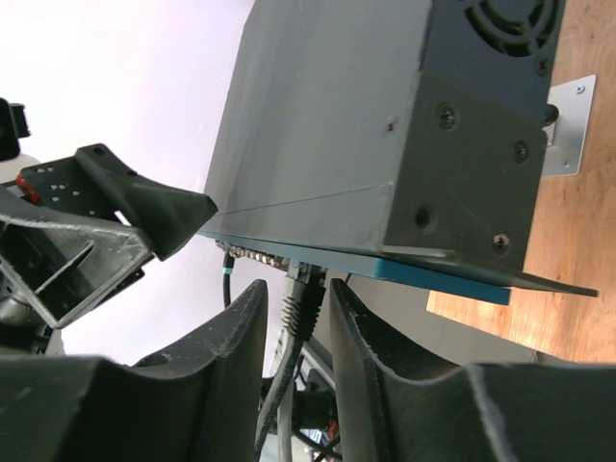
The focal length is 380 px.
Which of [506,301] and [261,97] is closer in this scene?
[506,301]

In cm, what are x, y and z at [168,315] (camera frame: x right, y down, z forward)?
(-31.7, 18.5, 85.8)

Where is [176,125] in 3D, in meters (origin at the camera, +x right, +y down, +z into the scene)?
(-0.281, -0.232, 0.803)

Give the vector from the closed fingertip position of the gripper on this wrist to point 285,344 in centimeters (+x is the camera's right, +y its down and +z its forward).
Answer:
(-0.6, 2.6, 0.9)

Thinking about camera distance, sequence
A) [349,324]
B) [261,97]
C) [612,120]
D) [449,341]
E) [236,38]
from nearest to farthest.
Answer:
[349,324]
[261,97]
[612,120]
[449,341]
[236,38]

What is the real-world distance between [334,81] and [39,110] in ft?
2.623

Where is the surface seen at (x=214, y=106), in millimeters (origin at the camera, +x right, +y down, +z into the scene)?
(-206, -280, 824)

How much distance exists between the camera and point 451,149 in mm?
86

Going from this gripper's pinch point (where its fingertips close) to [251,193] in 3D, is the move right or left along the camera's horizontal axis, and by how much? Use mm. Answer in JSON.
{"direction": "left", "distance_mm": 29}

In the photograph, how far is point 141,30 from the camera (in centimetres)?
75.0

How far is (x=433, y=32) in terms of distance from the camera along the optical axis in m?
0.085

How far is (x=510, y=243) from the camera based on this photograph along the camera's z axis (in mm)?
93

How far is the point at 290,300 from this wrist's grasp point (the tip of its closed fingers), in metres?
0.011

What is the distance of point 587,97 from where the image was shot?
1.195 ft

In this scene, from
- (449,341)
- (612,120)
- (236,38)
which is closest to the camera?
(612,120)

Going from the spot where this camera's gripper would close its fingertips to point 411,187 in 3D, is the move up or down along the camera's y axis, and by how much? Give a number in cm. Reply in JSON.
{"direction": "up", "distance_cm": 3.0}

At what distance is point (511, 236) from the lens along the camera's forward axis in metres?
0.093

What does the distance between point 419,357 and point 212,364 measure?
41 millimetres

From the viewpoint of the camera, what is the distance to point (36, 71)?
699 mm

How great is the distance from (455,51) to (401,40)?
0.013 metres

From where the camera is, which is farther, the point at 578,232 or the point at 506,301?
the point at 578,232

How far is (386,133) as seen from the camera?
90 millimetres

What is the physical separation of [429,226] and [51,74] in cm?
86.3

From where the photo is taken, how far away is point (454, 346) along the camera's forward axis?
0.462m

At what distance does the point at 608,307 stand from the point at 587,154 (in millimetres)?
144

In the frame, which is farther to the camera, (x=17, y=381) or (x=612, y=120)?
(x=612, y=120)

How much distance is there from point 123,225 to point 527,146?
0.603ft
